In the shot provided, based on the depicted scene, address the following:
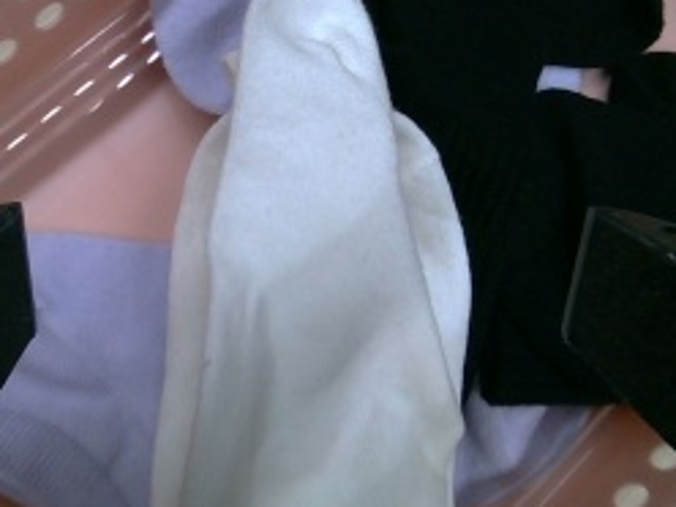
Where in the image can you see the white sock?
(323, 298)

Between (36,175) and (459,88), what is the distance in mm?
117

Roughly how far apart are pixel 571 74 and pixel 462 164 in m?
0.058

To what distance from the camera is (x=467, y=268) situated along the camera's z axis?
0.157m

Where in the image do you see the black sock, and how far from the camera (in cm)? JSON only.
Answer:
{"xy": [527, 134], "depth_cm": 16.4}

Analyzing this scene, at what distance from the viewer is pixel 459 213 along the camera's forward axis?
0.514 ft

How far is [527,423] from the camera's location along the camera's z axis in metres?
0.170

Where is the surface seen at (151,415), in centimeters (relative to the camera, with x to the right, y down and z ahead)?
(-5.1, 4.4, 15.7)

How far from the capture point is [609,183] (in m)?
0.168

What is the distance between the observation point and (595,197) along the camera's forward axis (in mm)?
166

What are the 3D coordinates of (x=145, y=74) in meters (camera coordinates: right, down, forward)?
(-0.056, -0.052, 0.164)

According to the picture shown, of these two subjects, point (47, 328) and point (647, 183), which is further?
point (647, 183)

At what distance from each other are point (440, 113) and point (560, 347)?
0.219 ft

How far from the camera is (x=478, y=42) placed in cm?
16.4

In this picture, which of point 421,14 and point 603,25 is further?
point 603,25

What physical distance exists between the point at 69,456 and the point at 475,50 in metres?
0.151

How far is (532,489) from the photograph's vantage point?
18.1 centimetres

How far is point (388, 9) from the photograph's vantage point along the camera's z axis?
0.153 metres
